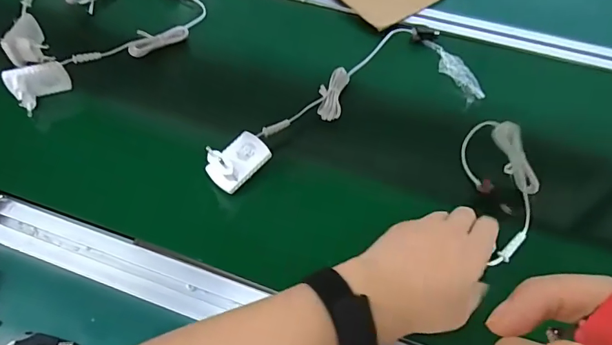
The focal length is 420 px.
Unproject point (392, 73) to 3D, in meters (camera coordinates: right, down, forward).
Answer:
(0.108, -0.123, 0.525)

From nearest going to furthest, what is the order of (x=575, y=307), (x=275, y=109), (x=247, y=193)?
(x=575, y=307) → (x=247, y=193) → (x=275, y=109)

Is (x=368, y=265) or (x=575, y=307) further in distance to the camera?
(x=368, y=265)

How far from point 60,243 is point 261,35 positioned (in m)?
0.394

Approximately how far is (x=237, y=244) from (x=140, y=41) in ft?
0.914

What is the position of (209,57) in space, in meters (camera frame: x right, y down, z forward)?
(-0.134, -0.159, 0.590)

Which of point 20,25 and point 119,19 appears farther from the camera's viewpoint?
point 119,19

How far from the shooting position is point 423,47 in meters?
0.553

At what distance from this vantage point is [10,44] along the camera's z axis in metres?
0.491

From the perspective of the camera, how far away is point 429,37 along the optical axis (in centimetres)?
56.0

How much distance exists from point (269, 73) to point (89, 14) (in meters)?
0.259

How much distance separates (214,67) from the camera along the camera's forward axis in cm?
59.8

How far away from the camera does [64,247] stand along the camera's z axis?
38.6 cm

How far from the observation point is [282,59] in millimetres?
657

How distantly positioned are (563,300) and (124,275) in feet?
1.098

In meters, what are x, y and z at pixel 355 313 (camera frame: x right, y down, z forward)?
(0.030, 0.084, 0.255)

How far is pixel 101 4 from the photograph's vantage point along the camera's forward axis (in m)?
0.597

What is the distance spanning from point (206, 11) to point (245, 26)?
0.061 m

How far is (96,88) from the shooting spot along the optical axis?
52.3 cm

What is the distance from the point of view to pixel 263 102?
25.87 inches

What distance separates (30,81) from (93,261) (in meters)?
0.230

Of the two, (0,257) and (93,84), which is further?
(93,84)

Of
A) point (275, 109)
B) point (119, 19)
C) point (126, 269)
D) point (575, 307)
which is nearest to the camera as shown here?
point (575, 307)
